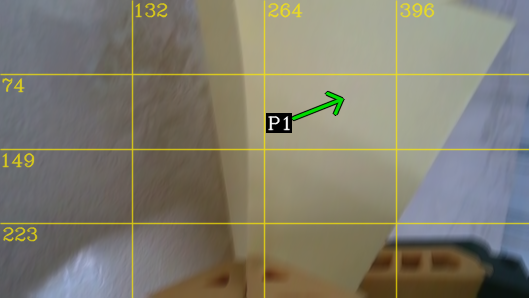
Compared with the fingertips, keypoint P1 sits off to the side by 1.3 inches to the right.
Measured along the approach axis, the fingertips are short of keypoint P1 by 2.0 inches.
